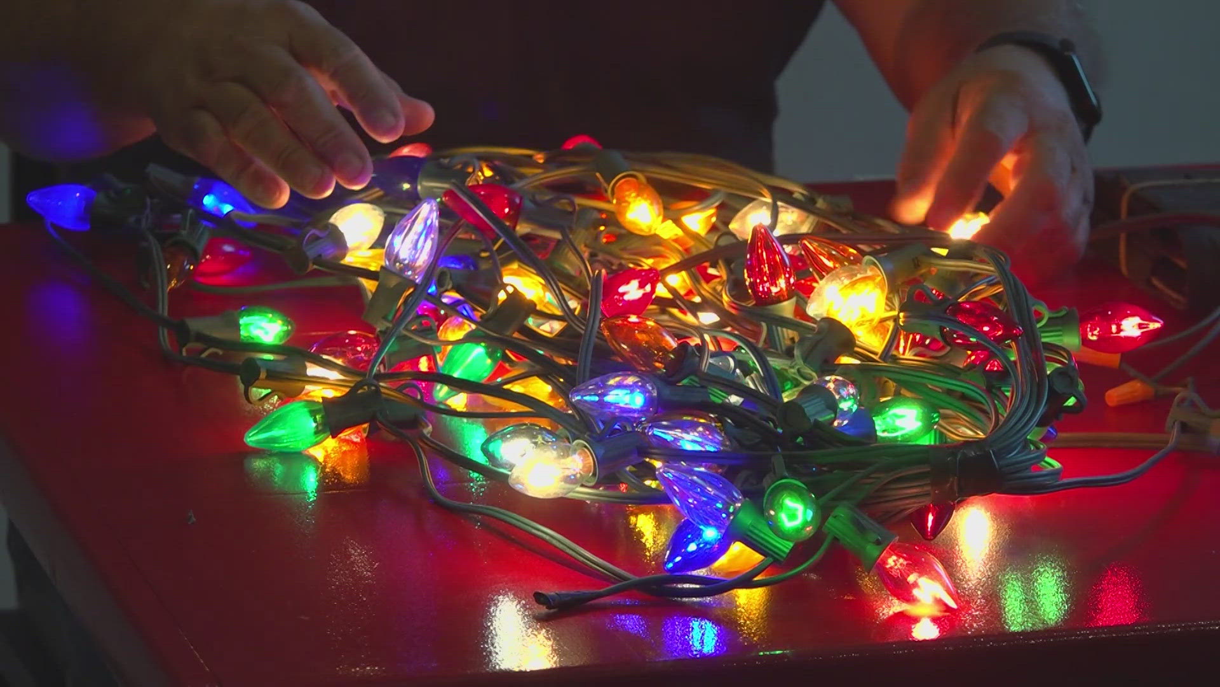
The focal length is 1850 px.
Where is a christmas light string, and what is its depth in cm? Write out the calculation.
Location: (644, 347)
Opposite edges: (30, 202), (1174, 441)
Size in the image = √((1174 - 30)² + (441 - 202)²) = 1169 px
Real size ≈ 57.0 cm
Distance from the camera = focal length · real size / size in the image = 1850 · 57.0 / 1169 = 90.2 cm
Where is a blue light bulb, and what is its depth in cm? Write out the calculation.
Location: (686, 432)
Opposite edges: (642, 427), (727, 437)
Size in the image = √((727 - 642)² + (437 - 427)²) = 86 px
Real size ≈ 3.7 cm
Distance from the camera = focal length · real size / size in the image = 1850 · 3.7 / 86 = 79.6 cm
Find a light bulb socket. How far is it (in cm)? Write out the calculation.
Location: (366, 409)
Opposite edges: (322, 409), (419, 411)
Size in the image = √((419 - 322)² + (411 - 409)²) = 97 px
Real size ≈ 4.4 cm
Distance from the camera = focal length · real size / size in the image = 1850 · 4.4 / 97 = 83.9 cm
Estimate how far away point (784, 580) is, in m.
0.754
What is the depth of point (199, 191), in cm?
108.6
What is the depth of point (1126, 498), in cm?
83.4
